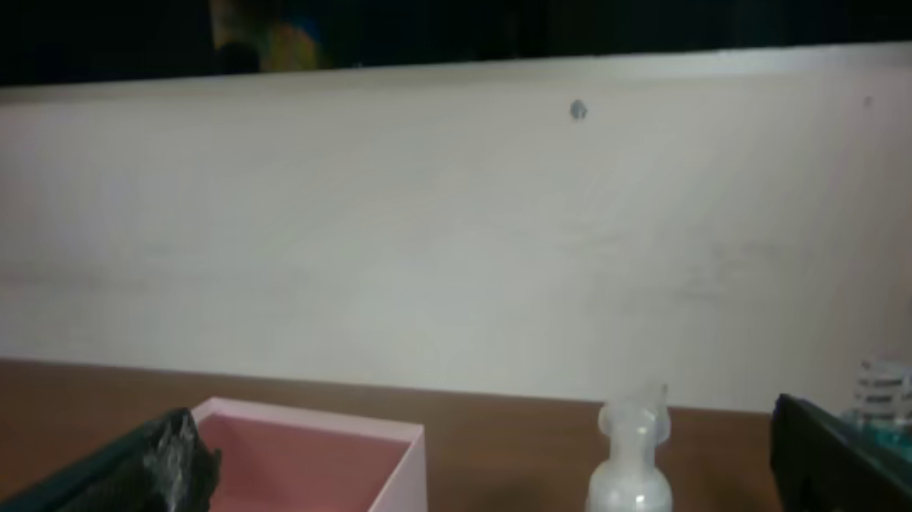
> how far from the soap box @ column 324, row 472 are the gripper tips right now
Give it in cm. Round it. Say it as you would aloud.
thirty-nine centimetres
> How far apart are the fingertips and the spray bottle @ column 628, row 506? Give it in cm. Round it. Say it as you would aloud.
twenty-one centimetres
